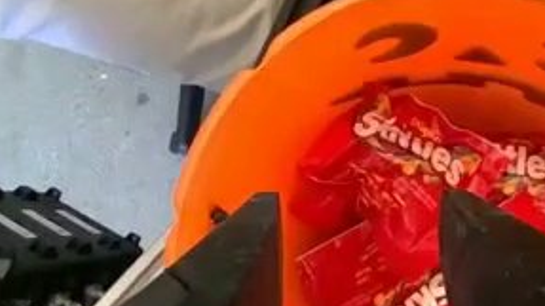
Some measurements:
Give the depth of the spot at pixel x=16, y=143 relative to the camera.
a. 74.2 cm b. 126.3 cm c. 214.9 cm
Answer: b
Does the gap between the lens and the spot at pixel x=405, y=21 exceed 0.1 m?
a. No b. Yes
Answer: b
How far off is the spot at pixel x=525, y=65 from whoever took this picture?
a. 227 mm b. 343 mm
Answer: a
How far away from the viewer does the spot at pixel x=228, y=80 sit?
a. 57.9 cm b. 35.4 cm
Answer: a
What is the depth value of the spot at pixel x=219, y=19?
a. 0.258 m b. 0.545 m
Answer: b
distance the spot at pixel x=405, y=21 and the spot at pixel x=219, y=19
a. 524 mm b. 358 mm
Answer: b
